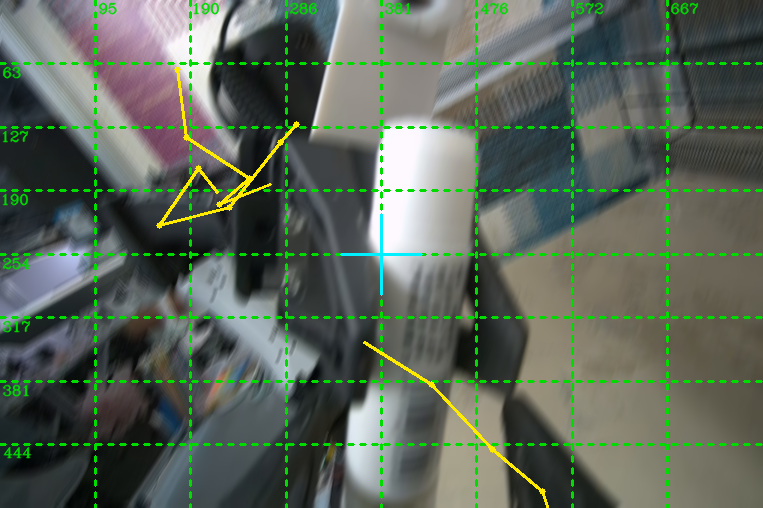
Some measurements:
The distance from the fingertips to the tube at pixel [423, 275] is 2.2 inches.
